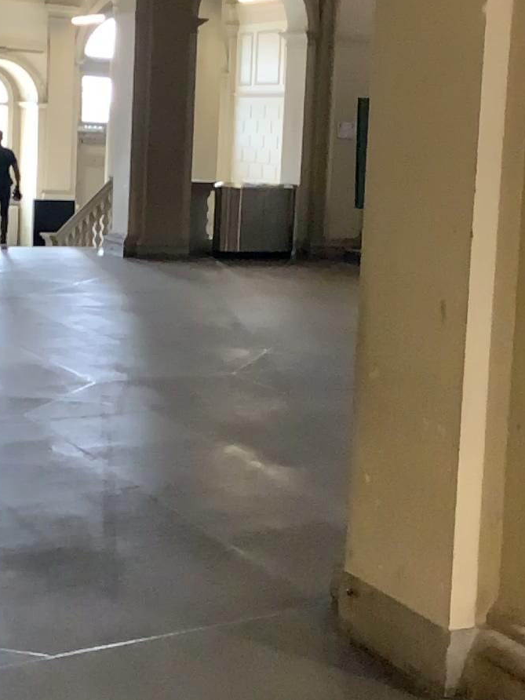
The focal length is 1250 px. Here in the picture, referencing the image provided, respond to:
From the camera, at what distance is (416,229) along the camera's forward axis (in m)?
3.83

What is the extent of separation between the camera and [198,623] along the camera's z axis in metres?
4.31

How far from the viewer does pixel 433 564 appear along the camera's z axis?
12.7 feet

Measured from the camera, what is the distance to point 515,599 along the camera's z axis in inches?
150

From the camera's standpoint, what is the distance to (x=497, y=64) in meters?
3.60

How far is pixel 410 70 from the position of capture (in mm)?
3790
